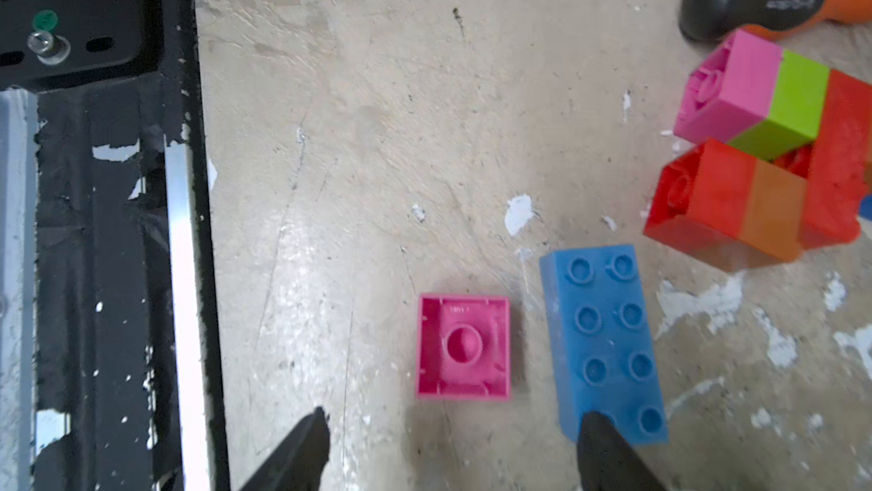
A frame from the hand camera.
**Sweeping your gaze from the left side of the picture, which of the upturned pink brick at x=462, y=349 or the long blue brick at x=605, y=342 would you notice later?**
the long blue brick

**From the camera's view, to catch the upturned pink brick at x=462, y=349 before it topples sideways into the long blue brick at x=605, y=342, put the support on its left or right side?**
right

